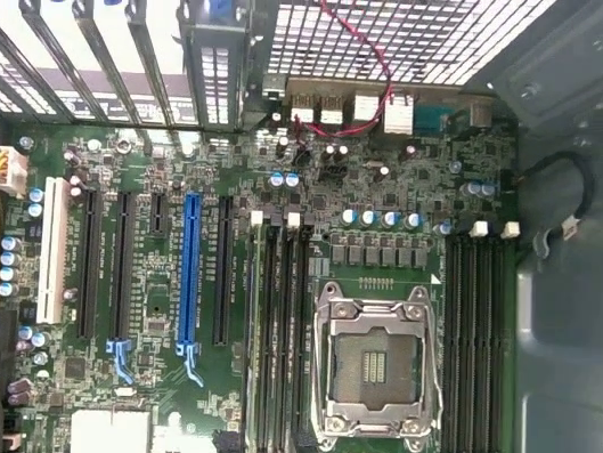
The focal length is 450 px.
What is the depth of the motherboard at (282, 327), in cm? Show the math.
Actual size ≈ 30.4 cm
Edges: (20, 330), (512, 326)
Apparent size = √((512 - 20)² + (330 - 326)²) = 492 px
Distance from the camera = focal length × actual size / apparent size = 450 × 30.4 / 492 = 27.8 cm
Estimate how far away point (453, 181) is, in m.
0.288
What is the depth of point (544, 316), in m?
0.265
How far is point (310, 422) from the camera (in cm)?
27.5
